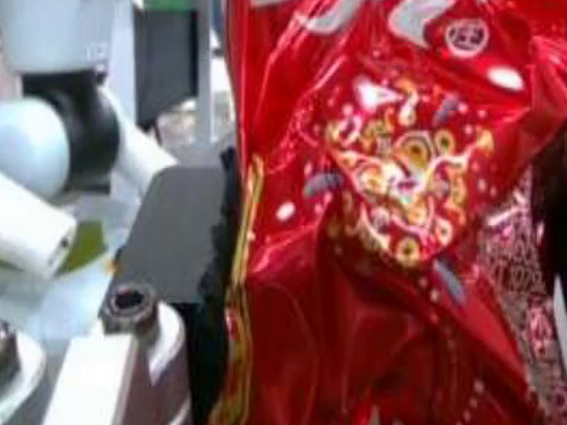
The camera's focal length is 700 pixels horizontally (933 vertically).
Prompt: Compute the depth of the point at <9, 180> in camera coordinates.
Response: About 1.16 m

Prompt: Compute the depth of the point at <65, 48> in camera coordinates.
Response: About 1.22 m

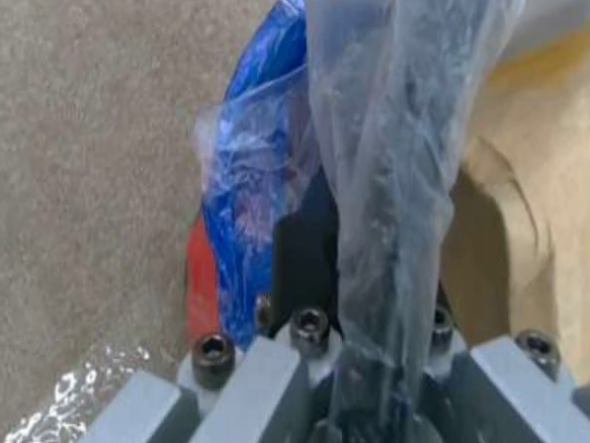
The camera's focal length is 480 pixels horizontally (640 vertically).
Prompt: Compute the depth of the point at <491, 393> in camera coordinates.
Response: About 0.08 m

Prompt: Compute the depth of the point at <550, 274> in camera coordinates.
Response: About 0.10 m

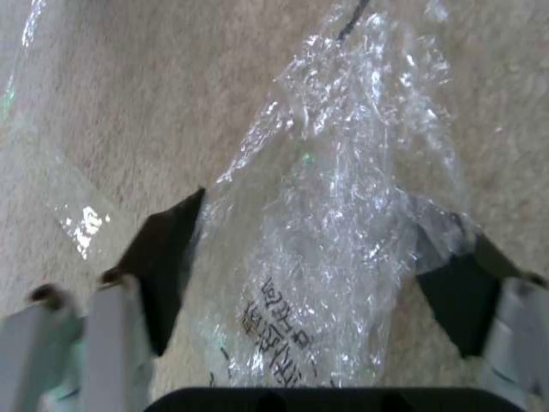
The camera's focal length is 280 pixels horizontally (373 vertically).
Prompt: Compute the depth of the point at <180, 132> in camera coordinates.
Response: About 0.20 m

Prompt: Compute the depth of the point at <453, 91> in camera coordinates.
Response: About 0.12 m

